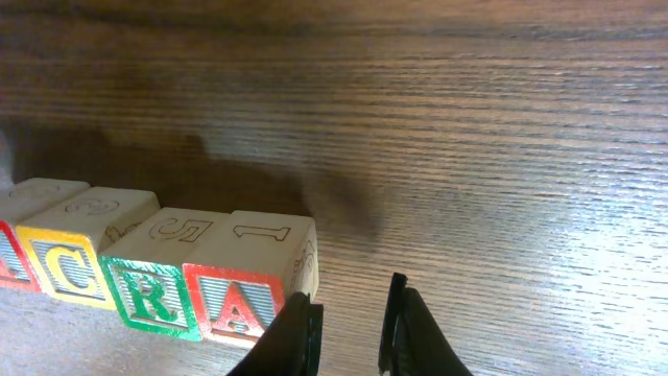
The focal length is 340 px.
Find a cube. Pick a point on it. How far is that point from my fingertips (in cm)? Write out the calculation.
Where the fingertips would meet: at (330, 311), depth ≈ 9.5 cm
Cube: at (68, 233), depth ≈ 10.1 cm
Ahead = object depth - fingertip depth = 10.1 - 9.5 = 0.6 cm
Right of the fingertips ≈ -7.9 cm
Down from the fingertips ≈ -2.1 cm
Total distance = sqrt(ahead^2 + right^2 + down^2) = sqrt(0.6^2 + (-7.9)^2 + (-2.1)^2) = 8.2 cm
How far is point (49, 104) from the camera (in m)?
0.12
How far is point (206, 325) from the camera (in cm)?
10.1
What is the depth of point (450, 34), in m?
0.08
